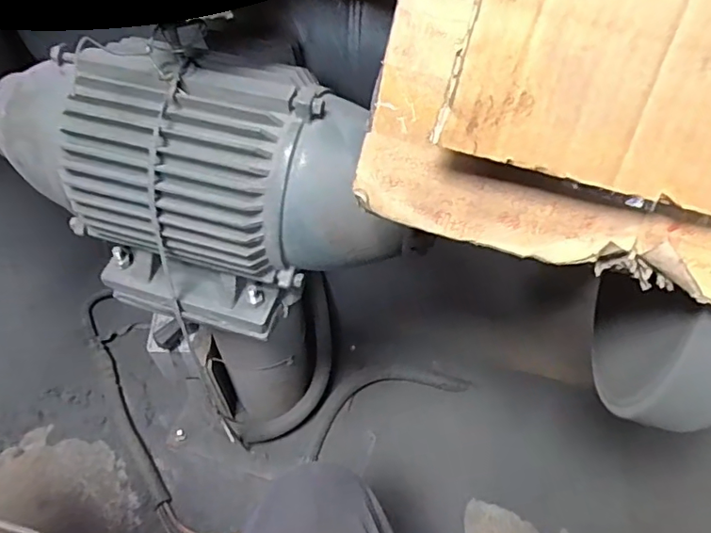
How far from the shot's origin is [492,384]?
40.27 inches

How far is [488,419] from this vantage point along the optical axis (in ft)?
3.285

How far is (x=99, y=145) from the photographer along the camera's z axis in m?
0.487

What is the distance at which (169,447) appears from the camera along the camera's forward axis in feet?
3.304

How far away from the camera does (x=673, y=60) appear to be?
29.0 cm

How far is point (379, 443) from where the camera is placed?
3.290 feet

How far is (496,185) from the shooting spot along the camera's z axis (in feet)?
1.178

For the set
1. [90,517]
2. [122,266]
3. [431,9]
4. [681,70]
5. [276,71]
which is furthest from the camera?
[90,517]

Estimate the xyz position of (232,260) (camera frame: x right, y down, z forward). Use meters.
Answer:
(-0.116, -0.006, 0.511)

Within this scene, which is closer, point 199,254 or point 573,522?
point 199,254

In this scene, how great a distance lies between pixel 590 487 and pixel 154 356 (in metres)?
0.769

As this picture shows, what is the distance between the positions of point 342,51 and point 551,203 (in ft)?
1.299

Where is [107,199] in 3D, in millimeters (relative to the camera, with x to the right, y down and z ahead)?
(-229, -62, 502)

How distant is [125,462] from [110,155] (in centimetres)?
72.1

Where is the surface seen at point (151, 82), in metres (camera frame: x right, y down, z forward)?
(-0.180, -0.162, 0.478)

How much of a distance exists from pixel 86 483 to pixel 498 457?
0.737m

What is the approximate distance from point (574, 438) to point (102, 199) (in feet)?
2.838

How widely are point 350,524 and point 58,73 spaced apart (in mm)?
504

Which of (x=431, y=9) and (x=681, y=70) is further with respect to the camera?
(x=431, y=9)

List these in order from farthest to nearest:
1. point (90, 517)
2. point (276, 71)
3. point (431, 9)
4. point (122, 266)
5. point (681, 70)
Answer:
point (90, 517), point (122, 266), point (276, 71), point (431, 9), point (681, 70)

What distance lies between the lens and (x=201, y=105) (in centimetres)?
47.3

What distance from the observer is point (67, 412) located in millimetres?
1061

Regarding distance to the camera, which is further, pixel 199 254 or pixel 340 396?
pixel 340 396
